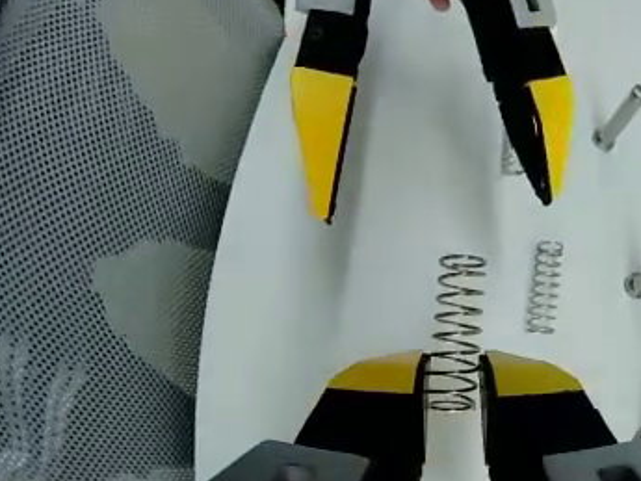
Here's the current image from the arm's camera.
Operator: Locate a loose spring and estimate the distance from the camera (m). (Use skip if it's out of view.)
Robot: column 545, row 283, 0.198 m
